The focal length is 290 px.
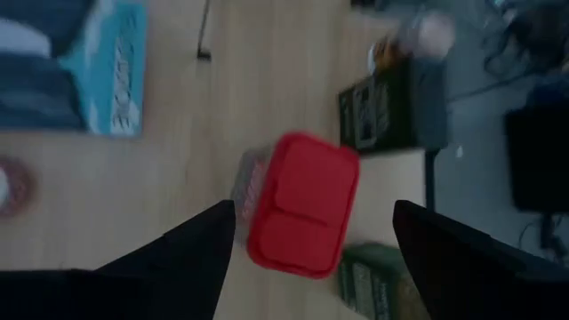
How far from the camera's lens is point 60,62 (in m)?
0.29

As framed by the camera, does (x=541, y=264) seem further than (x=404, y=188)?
No

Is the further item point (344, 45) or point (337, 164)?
point (344, 45)

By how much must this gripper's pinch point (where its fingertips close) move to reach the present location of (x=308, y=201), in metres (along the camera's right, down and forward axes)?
(0.000, 0.001, 0.036)

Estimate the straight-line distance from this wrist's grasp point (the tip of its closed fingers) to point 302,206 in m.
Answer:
0.04

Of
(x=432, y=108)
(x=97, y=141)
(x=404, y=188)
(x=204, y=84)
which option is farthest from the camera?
(x=204, y=84)

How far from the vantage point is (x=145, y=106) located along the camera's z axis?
0.32m

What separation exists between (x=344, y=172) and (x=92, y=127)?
270mm

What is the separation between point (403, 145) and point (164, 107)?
0.868ft

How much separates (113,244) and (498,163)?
6.471ft

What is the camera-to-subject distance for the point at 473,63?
5.444 ft

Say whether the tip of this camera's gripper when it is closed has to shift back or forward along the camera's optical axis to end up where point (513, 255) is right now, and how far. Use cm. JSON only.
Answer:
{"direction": "back", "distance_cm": 4.6}

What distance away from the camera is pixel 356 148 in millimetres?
224

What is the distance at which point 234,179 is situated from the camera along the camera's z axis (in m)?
0.21

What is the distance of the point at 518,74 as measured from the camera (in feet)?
5.91

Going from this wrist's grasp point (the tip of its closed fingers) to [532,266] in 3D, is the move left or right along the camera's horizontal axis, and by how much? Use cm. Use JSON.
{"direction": "right", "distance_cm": 4.0}

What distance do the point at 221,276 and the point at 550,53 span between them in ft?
8.33

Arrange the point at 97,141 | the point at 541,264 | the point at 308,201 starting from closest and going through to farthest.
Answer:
the point at 541,264 < the point at 308,201 < the point at 97,141

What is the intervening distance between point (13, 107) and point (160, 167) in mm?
141

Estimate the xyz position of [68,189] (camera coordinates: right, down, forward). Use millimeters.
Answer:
(-221, 29, 291)

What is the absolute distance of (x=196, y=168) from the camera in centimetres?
33.8

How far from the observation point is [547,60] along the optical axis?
6.036 feet

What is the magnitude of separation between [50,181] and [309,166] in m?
0.28

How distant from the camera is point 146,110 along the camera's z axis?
0.32 meters

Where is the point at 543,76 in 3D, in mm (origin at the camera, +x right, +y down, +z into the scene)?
(1645, -543, 1842)

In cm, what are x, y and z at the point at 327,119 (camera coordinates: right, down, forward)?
(3.3, -3.5, 23.9)

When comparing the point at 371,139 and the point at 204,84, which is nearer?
the point at 371,139
